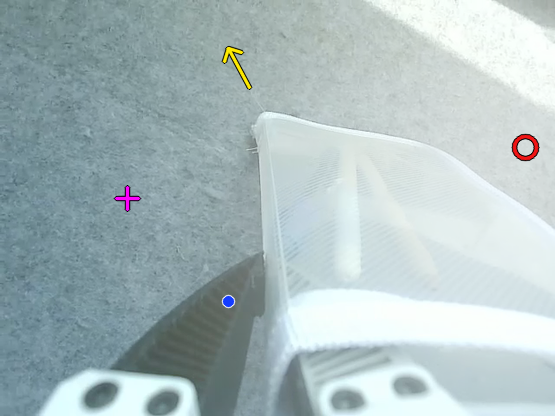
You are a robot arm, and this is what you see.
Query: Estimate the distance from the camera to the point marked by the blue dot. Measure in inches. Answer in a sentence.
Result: Relative to the camera, the point marked by the blue dot sits at a depth of 4.5 inches.
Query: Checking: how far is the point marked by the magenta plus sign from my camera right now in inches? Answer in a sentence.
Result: From where the picture was taken, the point marked by the magenta plus sign is about 10.7 inches away.
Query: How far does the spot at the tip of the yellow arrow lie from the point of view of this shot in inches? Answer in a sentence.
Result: The spot at the tip of the yellow arrow is at a depth of 10.9 inches.
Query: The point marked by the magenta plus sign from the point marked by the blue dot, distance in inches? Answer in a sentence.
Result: As the crow flies, the point marked by the magenta plus sign to the point marked by the blue dot is 7.3 inches.
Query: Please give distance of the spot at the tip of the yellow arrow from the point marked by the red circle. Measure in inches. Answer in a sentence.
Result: The distance of the spot at the tip of the yellow arrow from the point marked by the red circle is about 8.9 inches.
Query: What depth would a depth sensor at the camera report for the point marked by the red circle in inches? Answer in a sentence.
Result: From the viewpoint of this photo, the point marked by the red circle is 11.4 inches away.
